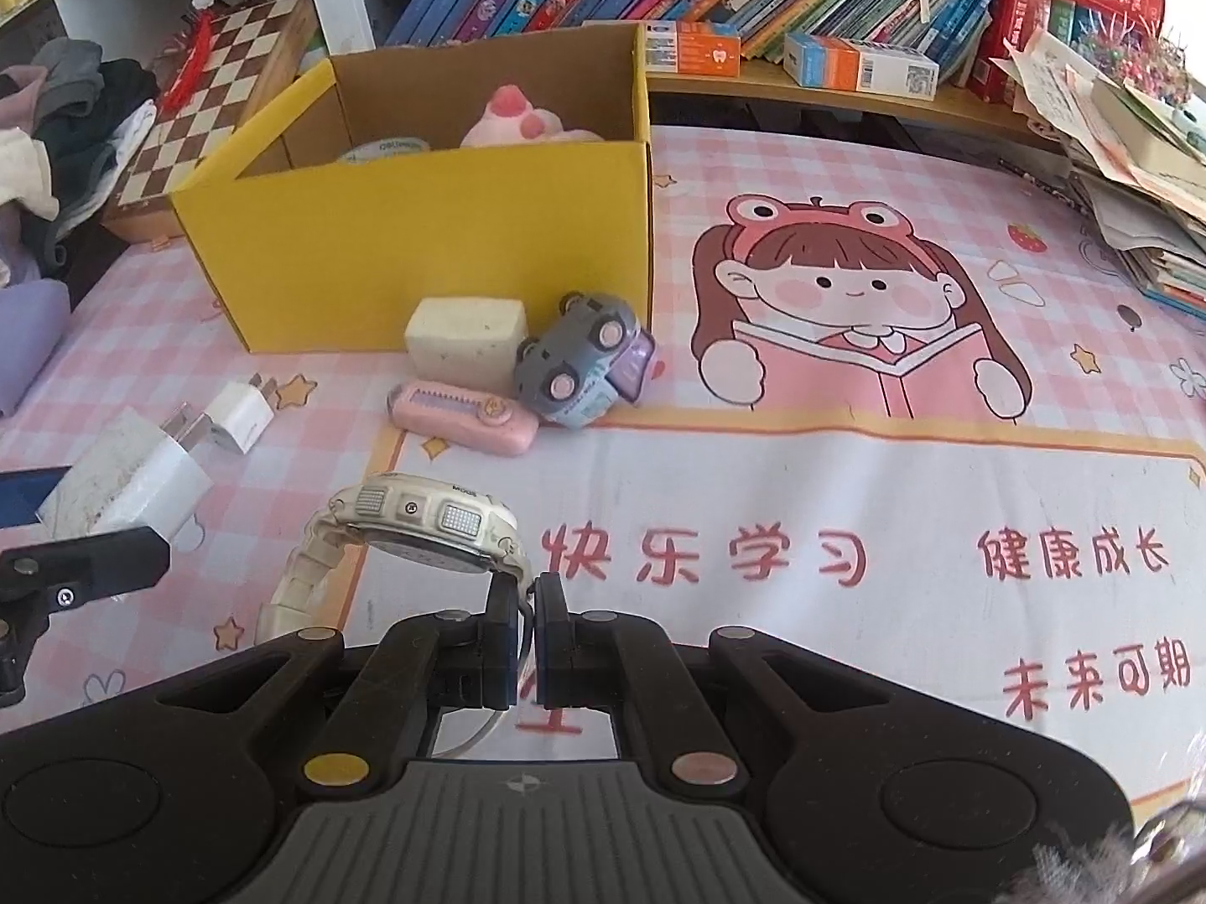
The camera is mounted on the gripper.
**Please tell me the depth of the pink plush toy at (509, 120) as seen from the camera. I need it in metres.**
Approximately 0.354 m

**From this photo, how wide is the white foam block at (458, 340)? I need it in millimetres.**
Approximately 54 mm

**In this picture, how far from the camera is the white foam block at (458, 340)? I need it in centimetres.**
Approximately 28.5 cm

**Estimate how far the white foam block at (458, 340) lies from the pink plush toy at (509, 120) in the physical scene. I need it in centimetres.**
Approximately 16.9 cm

